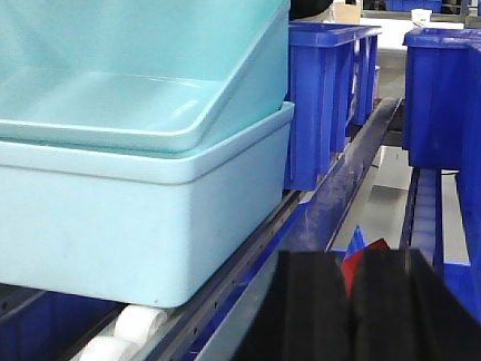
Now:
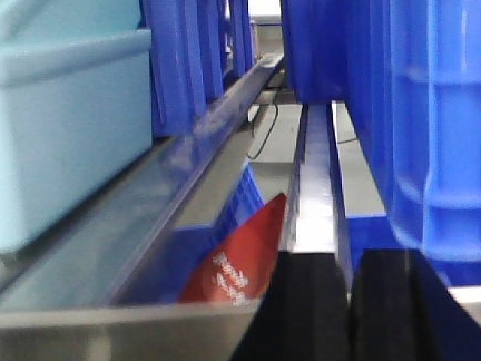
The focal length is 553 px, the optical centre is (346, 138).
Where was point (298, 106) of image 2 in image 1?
[410, 167]
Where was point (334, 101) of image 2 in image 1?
[444, 170]
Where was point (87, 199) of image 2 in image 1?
[229, 257]
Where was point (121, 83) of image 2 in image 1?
[267, 154]
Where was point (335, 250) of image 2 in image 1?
hidden
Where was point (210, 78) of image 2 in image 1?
[335, 135]
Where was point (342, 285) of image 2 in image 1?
on the gripper
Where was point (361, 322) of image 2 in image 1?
on the gripper
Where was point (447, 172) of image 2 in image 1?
out of view
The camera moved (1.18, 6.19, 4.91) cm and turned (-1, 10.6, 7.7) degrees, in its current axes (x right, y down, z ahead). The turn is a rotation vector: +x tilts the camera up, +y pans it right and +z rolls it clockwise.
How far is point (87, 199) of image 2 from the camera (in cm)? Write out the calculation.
Same point in image 1: (229, 257)
Lens distortion: small
With the camera's turn undone = (229, 257) rotated by (1, -10.6, -7.7) degrees = (135, 276)
Parallax in y = 276 - 199 = 77 px
Pixels from centre = 276 - 138 = 138 px
Depth = (focal length · move down - pixels from centre · move ahead) / parallax = (553 · 6.19 - 138 · 4.91) / 77 = (3423.07 - 677.58) / 77 = 2745.49 / 77 = 35.7 cm
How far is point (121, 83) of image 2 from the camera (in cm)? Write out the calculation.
Same point in image 1: (267, 154)
Lens distortion: small
With the camera's turn undone = (267, 154) rotated by (1, -10.6, -7.7) degrees = (161, 163)
Parallax in y = 163 - 83 = 80 px
Pixels from centre = 163 - 138 = 25 px
Depth = (focal length · move down - pixels from centre · move ahead) / parallax = (553 · 6.19 - 25 · 4.91) / 80 = (3423.07 - 122.75) / 80 = 3300.32 / 80 = 41.3 cm
